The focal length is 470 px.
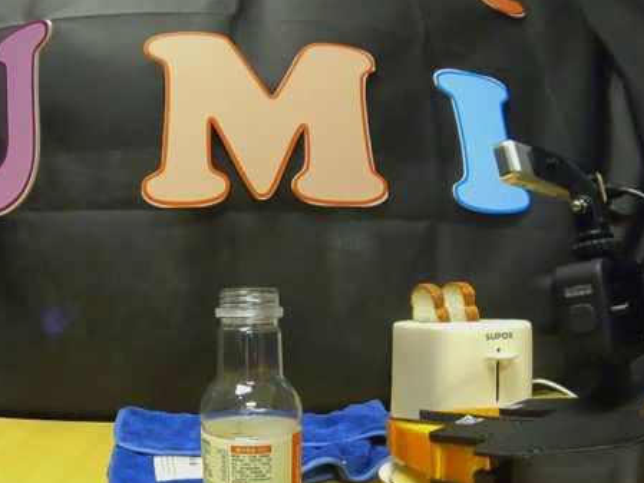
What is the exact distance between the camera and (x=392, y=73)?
0.787 m

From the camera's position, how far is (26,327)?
1.904 feet

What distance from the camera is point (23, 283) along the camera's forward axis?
584 mm

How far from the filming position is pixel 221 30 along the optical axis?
70.4 centimetres

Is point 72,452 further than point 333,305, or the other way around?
point 333,305

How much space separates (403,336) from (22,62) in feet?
2.309

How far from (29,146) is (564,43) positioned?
1206 mm

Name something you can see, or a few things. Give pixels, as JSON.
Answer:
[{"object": "water bottle", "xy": [251, 433]}]

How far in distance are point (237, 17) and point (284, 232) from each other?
44.9 centimetres

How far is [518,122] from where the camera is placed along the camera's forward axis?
0.850 m

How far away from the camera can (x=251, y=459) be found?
237 millimetres

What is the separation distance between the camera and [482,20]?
0.898 meters

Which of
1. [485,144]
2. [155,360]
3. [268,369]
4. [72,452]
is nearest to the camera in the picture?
[268,369]

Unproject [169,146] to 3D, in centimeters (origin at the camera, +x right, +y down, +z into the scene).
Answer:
(-21.9, -16.7, 64.7)

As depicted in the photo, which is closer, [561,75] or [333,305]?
[333,305]

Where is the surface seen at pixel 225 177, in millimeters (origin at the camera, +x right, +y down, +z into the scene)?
(-139, -111, 666)

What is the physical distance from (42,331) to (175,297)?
0.725 feet

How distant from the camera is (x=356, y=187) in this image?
71.7cm
